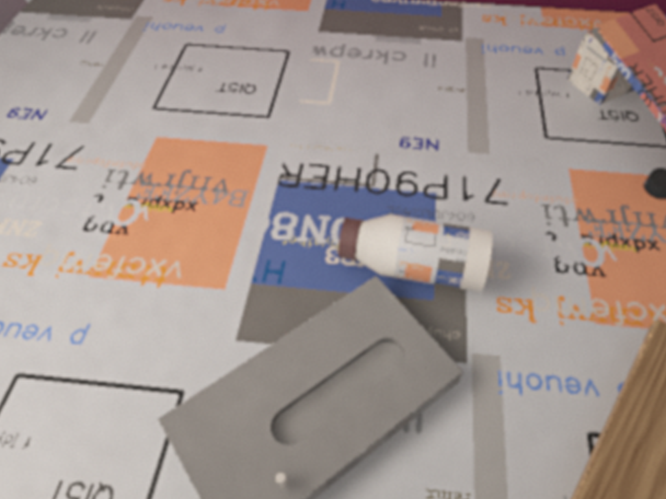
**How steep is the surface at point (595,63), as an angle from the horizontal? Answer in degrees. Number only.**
90

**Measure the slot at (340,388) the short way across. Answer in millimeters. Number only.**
22

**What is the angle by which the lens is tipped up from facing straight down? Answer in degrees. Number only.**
35

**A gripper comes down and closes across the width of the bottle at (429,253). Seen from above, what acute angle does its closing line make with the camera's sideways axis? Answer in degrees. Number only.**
73

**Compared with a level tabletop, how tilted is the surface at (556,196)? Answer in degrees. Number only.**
0

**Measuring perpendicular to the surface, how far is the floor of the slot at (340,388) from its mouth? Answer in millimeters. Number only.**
8

